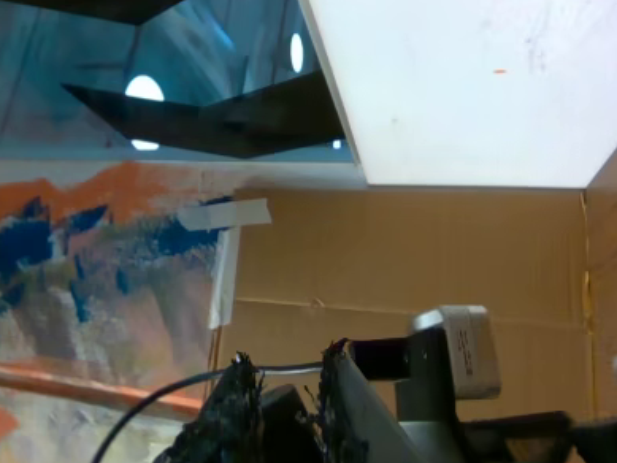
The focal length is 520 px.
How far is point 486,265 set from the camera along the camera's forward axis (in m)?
0.85

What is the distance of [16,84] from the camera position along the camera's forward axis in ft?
2.74

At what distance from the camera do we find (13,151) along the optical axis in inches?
44.79

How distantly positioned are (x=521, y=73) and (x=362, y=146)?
0.28 metres

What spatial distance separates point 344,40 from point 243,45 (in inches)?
6.37

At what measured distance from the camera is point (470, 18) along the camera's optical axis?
490 mm

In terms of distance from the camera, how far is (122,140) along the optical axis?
1.02 meters

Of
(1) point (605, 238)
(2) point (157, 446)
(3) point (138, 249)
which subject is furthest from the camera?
(3) point (138, 249)

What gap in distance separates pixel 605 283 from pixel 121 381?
2.634ft

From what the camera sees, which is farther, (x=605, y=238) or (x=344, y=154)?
(x=344, y=154)

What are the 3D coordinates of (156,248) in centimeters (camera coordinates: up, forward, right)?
(-3.2, 99.3, -30.0)

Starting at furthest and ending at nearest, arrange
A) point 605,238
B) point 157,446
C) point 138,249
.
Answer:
point 138,249
point 157,446
point 605,238

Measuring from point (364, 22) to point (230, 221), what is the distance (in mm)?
536

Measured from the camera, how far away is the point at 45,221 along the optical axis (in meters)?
1.07

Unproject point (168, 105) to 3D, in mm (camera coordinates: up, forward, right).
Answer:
(211, 839, -234)

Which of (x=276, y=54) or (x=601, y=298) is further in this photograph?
(x=601, y=298)

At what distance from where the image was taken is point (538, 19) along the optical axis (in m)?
0.48

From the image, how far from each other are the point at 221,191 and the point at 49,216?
398 millimetres

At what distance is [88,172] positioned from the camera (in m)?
1.08

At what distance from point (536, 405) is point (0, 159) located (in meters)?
1.19

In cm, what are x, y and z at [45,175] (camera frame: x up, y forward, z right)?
(12.6, 110.2, -58.9)

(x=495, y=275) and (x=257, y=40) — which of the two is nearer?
(x=257, y=40)

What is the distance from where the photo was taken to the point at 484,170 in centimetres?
81.9
